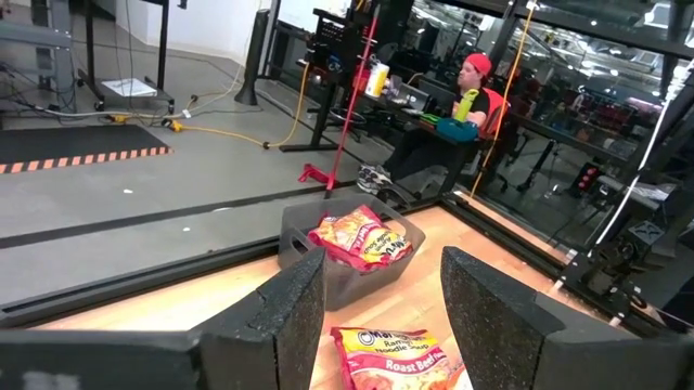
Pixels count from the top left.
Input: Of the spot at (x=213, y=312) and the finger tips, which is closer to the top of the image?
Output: the finger tips
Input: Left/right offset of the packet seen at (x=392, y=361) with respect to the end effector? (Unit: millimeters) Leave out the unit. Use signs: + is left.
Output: -33
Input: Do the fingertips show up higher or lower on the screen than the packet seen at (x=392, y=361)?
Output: higher
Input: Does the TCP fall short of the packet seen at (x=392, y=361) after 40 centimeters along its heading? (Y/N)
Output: N
